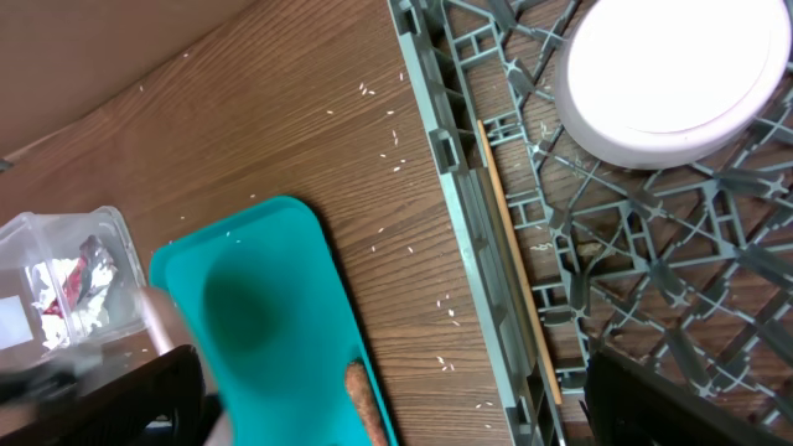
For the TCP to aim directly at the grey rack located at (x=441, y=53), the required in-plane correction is 3.6 cm right and 6.0 cm up.
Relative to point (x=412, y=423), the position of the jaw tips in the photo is higher.
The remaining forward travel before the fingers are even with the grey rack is 26.0 cm.
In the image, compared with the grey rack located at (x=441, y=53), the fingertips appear lower.
